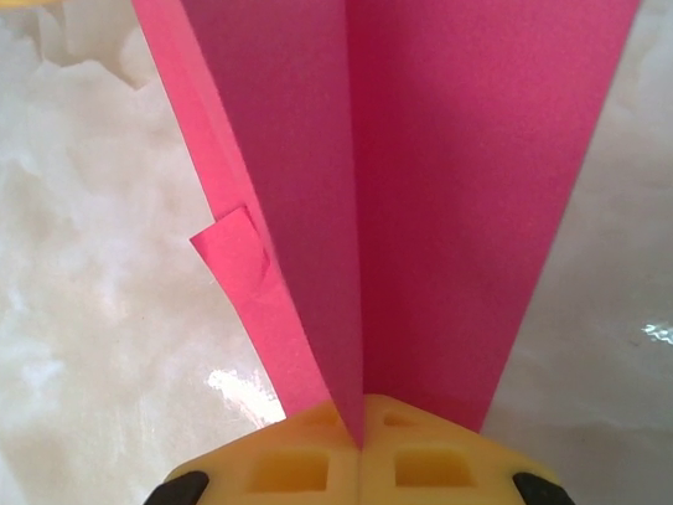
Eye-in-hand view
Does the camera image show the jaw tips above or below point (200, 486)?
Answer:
above
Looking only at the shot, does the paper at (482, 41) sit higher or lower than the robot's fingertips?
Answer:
higher
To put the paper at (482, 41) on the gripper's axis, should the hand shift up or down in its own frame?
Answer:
up
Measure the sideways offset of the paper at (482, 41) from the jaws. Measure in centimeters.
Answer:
2.2 right
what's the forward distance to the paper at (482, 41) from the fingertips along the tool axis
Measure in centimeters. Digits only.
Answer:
2.7
